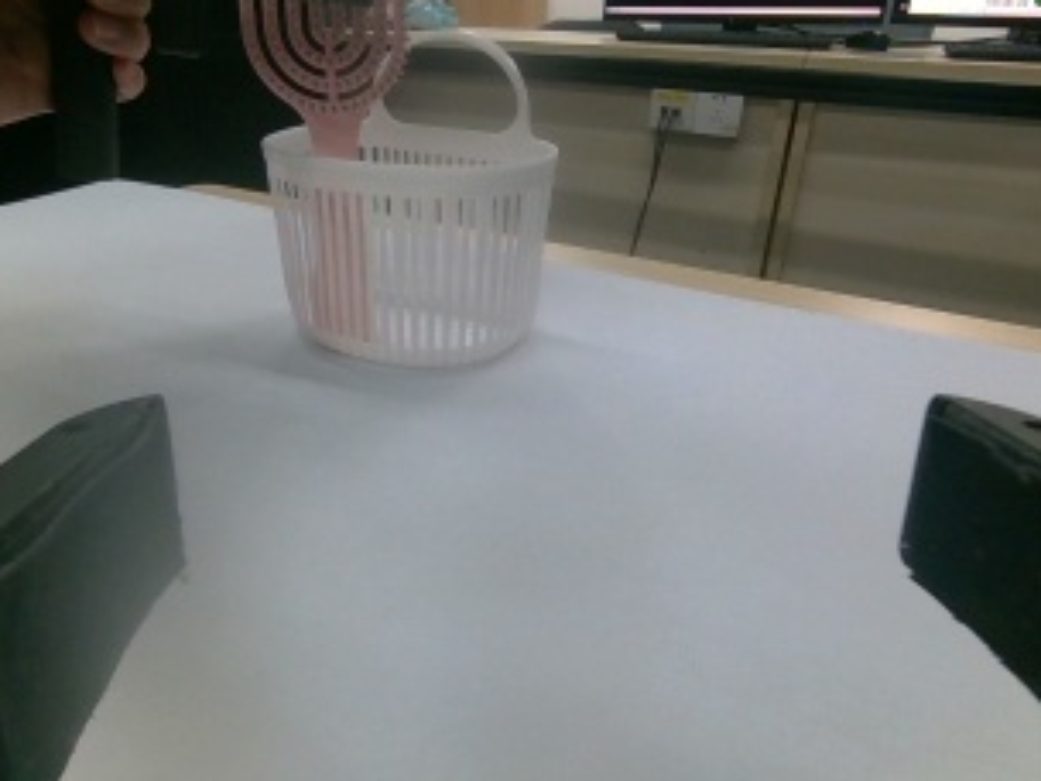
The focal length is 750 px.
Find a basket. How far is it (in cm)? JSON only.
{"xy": [409, 224], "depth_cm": 30.6}
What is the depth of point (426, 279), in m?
0.318
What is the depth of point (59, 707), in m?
0.067
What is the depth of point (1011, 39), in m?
1.394
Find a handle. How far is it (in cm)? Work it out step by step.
Location: (80, 73)
Edges: (54, 83), (112, 79)
Size in pixels = √((112 - 54)² + (83 - 79)²) = 58 px
Actual size ≈ 2.2 cm
Distance = focal length · actual size / size in pixels = 750 · 2.2 / 58 = 28.4 cm
